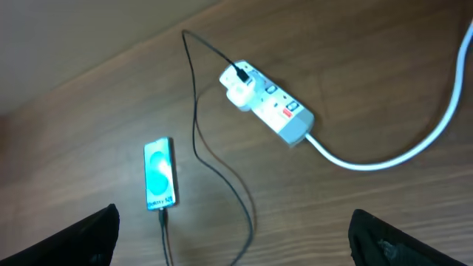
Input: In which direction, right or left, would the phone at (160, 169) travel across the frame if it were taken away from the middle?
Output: left
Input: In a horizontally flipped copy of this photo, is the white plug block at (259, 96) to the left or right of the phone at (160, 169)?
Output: left
